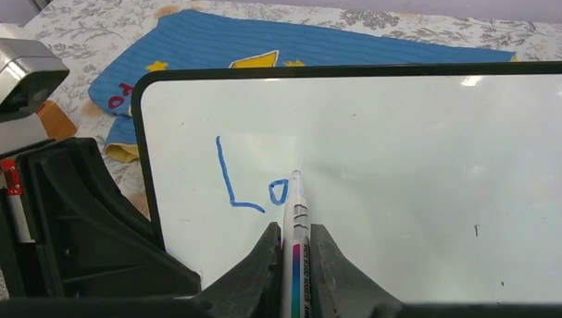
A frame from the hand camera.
> How far does the whiteboard at (478, 171) lie from the point of view of this shot?
18.5 cm
> I want to know how far the point at (321, 197) is from the camera.
21.4 cm
> Depth reading at the point at (279, 47)?
51.8 cm
> what is distance of the point at (529, 82) to the camera
17.4 cm
> Where along the depth axis is the point at (405, 73), counting from the camera?
18.6 cm
> Who is nearer to the camera, the point at (412, 172) or the point at (27, 280)?
the point at (412, 172)
